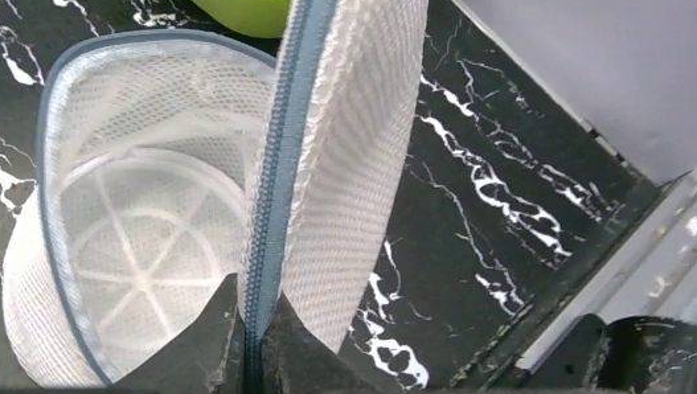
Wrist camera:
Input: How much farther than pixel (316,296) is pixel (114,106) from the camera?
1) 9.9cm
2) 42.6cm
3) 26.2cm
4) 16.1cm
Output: 1
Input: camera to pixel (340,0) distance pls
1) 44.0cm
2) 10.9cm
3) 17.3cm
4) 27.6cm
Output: 2
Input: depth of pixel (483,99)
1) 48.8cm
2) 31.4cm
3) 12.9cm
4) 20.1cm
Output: 1
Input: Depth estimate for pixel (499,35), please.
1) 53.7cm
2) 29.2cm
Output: 1
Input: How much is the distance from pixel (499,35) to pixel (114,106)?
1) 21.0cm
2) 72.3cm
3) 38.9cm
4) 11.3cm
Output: 3
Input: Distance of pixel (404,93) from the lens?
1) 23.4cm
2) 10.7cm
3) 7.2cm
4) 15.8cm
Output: 4
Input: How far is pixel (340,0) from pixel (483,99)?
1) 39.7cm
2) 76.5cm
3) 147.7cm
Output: 1
